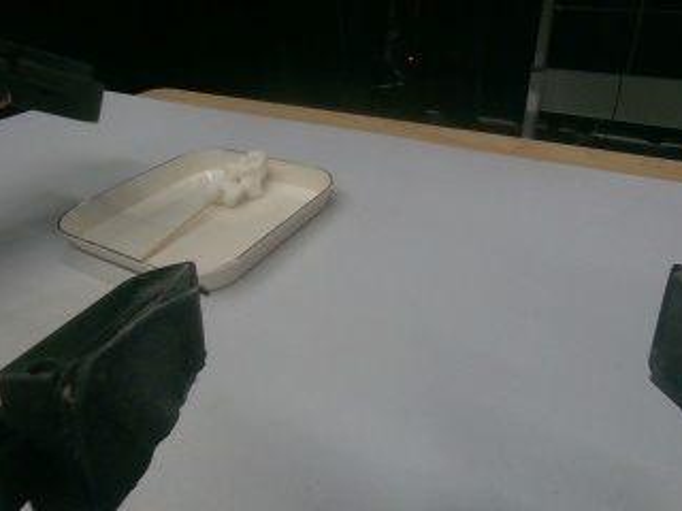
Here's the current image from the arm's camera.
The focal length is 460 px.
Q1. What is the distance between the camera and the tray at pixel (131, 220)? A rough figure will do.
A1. 0.35 m

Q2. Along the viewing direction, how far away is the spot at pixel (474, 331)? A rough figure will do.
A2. 0.23 m

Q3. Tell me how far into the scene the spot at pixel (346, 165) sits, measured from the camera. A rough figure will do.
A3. 0.41 m

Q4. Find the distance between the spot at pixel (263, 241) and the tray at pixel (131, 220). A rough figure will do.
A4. 0.13 m

